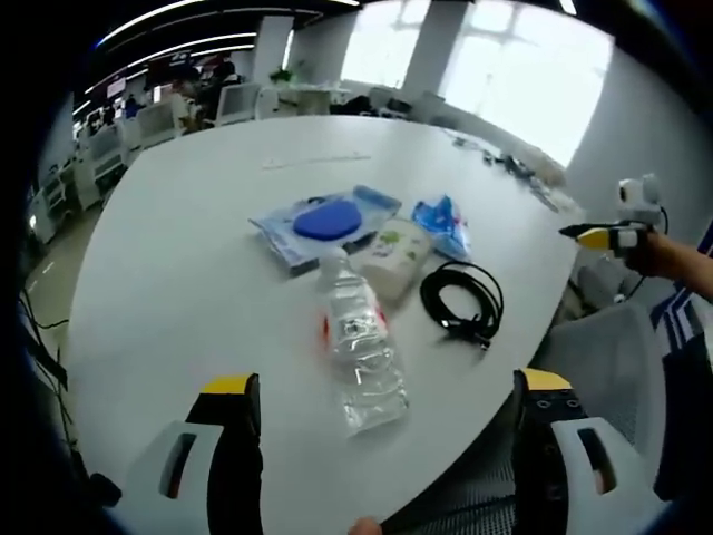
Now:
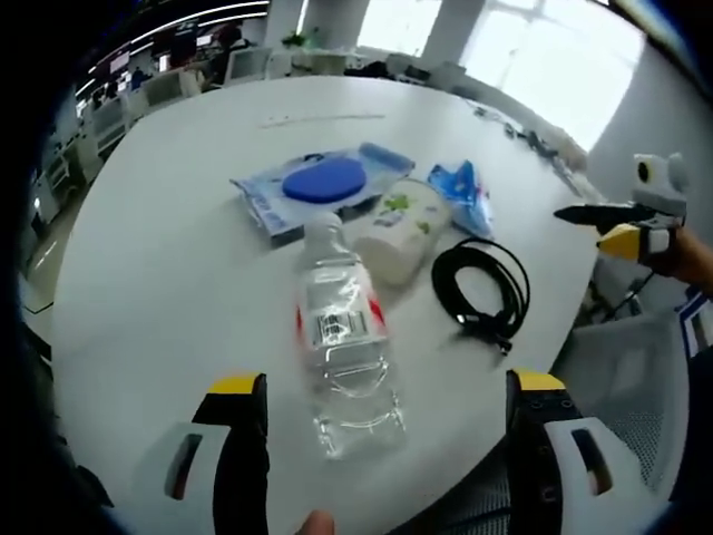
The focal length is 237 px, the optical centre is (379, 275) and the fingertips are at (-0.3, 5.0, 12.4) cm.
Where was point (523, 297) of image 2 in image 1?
[498, 304]
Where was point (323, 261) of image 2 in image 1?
[339, 283]
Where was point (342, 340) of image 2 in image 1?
[360, 335]
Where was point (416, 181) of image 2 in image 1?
[403, 219]
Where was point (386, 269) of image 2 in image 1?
[384, 288]
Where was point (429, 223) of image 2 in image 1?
[415, 252]
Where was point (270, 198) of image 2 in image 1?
[285, 236]
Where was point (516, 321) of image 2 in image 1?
[494, 323]
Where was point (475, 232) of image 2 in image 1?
[454, 256]
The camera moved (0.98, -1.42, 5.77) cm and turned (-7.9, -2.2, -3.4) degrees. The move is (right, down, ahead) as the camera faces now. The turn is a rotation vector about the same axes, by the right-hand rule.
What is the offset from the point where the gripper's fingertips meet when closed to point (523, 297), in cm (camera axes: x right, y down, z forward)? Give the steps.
In image 1: (498, 304)
Lens distortion: too large to triangulate
Depth: about 23.3 cm
Right of the camera: about 16.4 cm
Down from the camera: about 2.5 cm
Offset = (right, down, depth) - fingertips = (16.4, 2.5, 23.3) - (-0.3, 5.0, 12.4) = (16.7, -2.5, 10.9) cm
Would closing now pinch that exact spot? no
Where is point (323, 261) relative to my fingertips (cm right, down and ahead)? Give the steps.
In image 1: (339, 283)
Lens distortion: small
With the camera's turn undone = (339, 283) rotated by (7.9, 2.2, 3.4) degrees = (349, 248)
Parallax in x = 349 - 323 = 26 px
Pixels from centre = 349 - 379 = -30 px
Depth = (focal length * move right - pixels from centre * move ahead) / parallax = (237 * 0.98 - (-30) * 5.77) / 26 = (232.26 - (-173.1)) / 26 = 405.36 / 26 = 15.6 cm
Right of the camera = (x - centre x) * depth / focal length = (323 - 379) * 15.6 / 237 = -3.7 cm
Down from the camera = (y - centre y) * depth / focal length = (261 - 275) * 15.6 / 237 = -0.9 cm
Offset = (right, down, depth) - fingertips = (-3.7, -0.9, 15.6) - (-0.3, 5.0, 12.4) = (-3.4, -5.9, 3.2) cm
Would closing now pinch that exact spot? no
